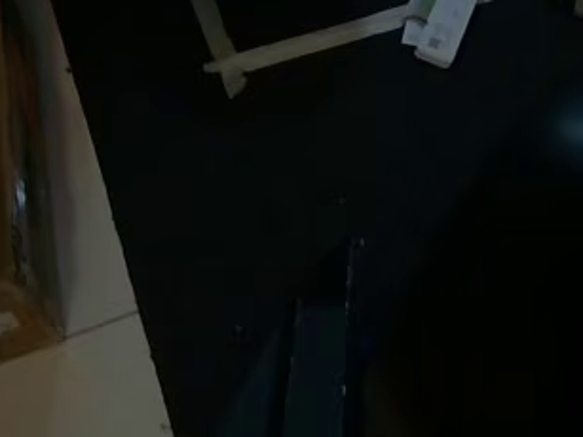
point (460, 21) depth ... 964 mm
point (471, 18) depth ... 992 mm
depth to point (57, 190) ... 909 mm
point (443, 54) z-depth ... 948 mm
depth of point (323, 29) ... 995 mm
point (409, 94) camera depth ... 942 mm
